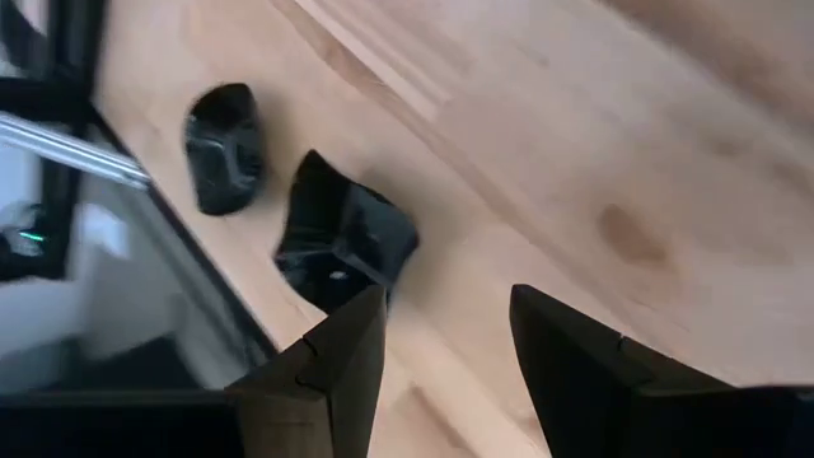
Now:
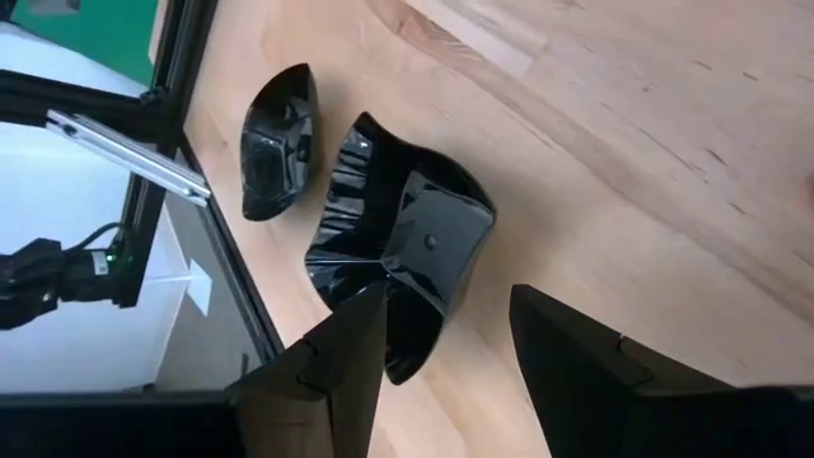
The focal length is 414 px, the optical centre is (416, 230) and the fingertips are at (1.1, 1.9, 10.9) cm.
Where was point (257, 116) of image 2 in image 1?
[201, 125]
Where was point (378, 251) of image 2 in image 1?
[329, 244]
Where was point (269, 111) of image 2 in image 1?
[212, 121]
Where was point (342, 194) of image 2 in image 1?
[302, 208]
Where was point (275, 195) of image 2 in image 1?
[227, 192]
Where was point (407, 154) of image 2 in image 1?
[351, 184]
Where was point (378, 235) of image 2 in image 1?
[328, 233]
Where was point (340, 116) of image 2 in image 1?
[279, 124]
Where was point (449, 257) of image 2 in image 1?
[389, 251]
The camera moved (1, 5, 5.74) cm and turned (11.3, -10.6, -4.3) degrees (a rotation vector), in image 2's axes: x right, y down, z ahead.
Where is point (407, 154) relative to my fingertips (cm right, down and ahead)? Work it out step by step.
In image 1: (351, 184)
Lens distortion: small
With the camera's turn undone = (351, 184) rotated by (-11.3, 10.6, 4.3) degrees = (429, 264)
Shift in y = 264 − 154 = 110 px
Pixels from centre = 264 − 230 = 34 px
Depth = (focal length × move down − pixels from centre × move ahead) / shift = (414 × 5 − 34 × 5.74) / 110 = (2070 − 195.16) / 110 = 1874.84 / 110 = 17.0 cm
Right of the camera = (x − centre x) × depth / focal length = (407 − 416) × 17.0 / 414 = -0.4 cm
Down from the camera = (y − centre y) × depth / focal length = (154 − 230) × 17.0 / 414 = -3.1 cm
From the fingertips = (right, down, depth) − fingertips = (-0.4, -3.1, 17.0) − (1.1, 1.9, 10.9) = (-1.5, -5.0, 6.1) cm
Between the fingers? no
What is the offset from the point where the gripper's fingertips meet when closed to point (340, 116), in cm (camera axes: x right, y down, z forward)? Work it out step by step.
In image 1: (279, 124)
Lens distortion: small
With the camera's turn undone = (279, 124) rotated by (-11.3, 10.6, 4.3) degrees = (368, 204)
Shift in y = 204 − 116 = 88 px
Pixels from centre = 204 − 230 = -26 px
Depth = (focal length × move down − pixels from centre × move ahead) / shift = (414 × 5 − (-26) × 5.74) / 88 = (2070 − (-149.24)) / 88 = 2219.24 / 88 = 25.2 cm
Right of the camera = (x − centre x) × depth / focal length = (340 − 416) × 25.2 / 414 = -4.6 cm
Down from the camera = (y − centre y) × depth / focal length = (116 − 230) × 25.2 / 414 = -6.9 cm
From the fingertips = (right, down, depth) − fingertips = (-4.6, -6.9, 25.2) − (1.1, 1.9, 10.9) = (-5.7, -8.8, 14.3) cm
Between the fingers? no
